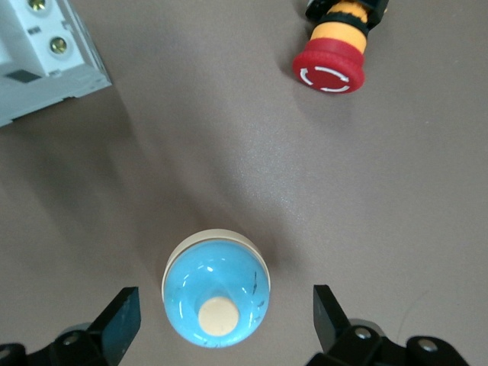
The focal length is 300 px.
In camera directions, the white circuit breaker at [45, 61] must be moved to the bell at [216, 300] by 0.067 m to the right, 0.106 m down and 0.025 m forward.
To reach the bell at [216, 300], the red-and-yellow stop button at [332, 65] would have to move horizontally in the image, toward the left.
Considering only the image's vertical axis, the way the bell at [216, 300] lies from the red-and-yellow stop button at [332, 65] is down.
